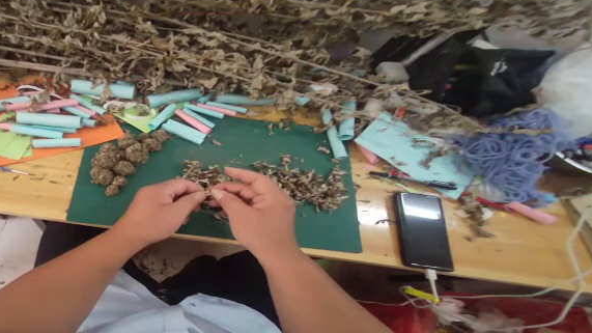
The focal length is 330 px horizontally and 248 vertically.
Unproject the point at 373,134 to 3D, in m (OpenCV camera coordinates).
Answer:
(0.113, -0.064, 0.710)

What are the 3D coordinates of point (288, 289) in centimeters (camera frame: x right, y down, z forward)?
(-0.1, 18.3, 39.5)

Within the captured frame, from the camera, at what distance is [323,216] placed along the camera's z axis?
23.08 inches

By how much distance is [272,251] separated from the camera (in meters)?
0.408

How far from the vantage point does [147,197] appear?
380 mm

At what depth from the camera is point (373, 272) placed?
152.4 centimetres

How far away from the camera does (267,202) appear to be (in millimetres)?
412

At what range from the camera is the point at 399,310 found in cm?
87.7

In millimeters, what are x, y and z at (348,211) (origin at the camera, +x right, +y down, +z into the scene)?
(76, 95, 612)

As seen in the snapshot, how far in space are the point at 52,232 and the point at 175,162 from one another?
1.012ft

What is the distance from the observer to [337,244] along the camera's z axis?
57.2cm

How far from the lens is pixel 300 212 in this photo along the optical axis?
1.879ft

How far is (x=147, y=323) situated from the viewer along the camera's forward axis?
14.14 inches

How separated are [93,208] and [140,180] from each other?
0.303ft
